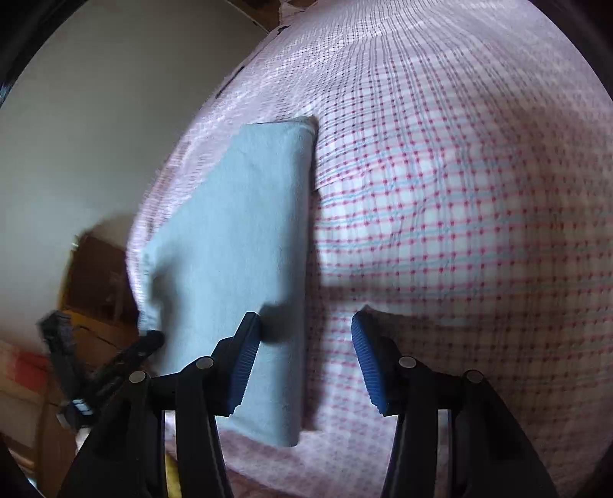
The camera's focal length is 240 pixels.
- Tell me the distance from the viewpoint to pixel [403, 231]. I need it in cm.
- 9.6 cm
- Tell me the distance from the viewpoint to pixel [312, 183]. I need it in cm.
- 13.2 cm
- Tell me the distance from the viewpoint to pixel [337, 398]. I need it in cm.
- 10.4 cm
